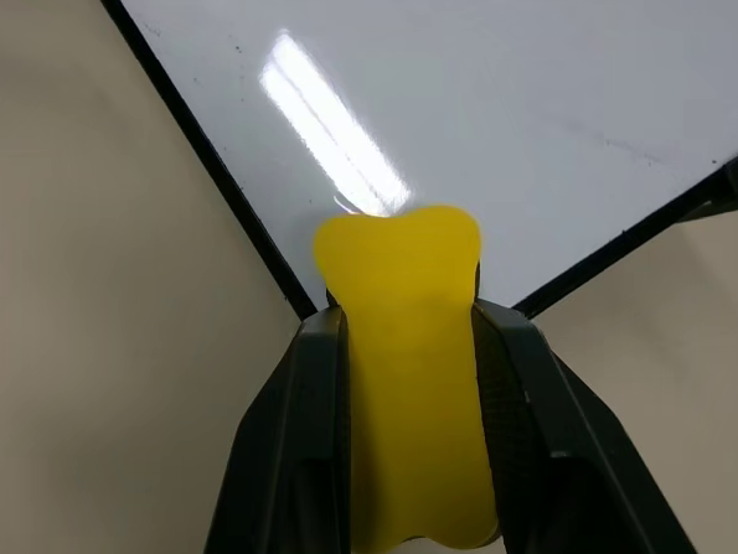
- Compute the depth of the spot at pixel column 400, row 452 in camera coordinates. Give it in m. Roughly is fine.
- Looks like 0.09 meters.
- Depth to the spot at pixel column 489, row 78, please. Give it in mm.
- Looks like 119 millimeters.
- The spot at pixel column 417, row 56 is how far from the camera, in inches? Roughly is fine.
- About 5 inches from the camera.
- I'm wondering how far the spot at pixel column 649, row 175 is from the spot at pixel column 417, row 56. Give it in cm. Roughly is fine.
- Estimated: 6 centimeters.
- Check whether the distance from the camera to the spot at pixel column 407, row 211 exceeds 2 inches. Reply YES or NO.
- YES.
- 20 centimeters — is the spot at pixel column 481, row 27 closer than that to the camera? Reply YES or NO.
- YES.
